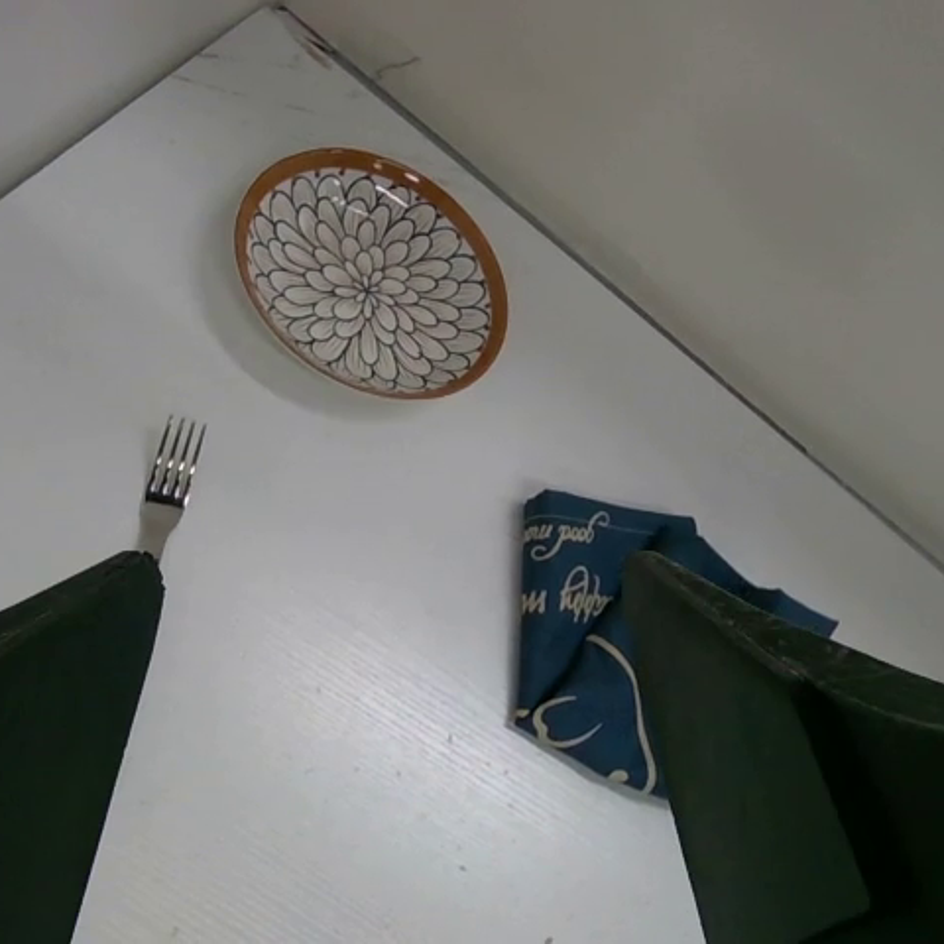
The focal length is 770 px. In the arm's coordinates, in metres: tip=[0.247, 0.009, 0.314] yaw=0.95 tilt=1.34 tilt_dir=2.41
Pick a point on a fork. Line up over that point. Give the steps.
Fork: at (166, 500)
Going straight down, the gripper lands at: (160, 732)
Error right in the image ≈ -0.013 m
Error up in the image ≈ 0.128 m
Image right, in the arm's axes = (cos(yaw), sin(yaw)) = (cos(0.95), sin(0.95)) = (0.582, 0.813)
Image up, in the arm's axes = (-sin(yaw), cos(yaw)) = (-0.813, 0.582)
Move = error right * image right + error up * image up = -0.013 * (0.582, 0.813) + 0.128 * (-0.813, 0.582) = (-0.112, 0.064) m
Target = tip + move = (0.247, 0.009) + (-0.112, 0.064) = (0.135, 0.073) m
Distance to move = sqrt((-0.112)^2 + 0.064^2) = 0.129 m
Lined up before moving (within 0.02 m)? 0.129 >= 0.02, so no
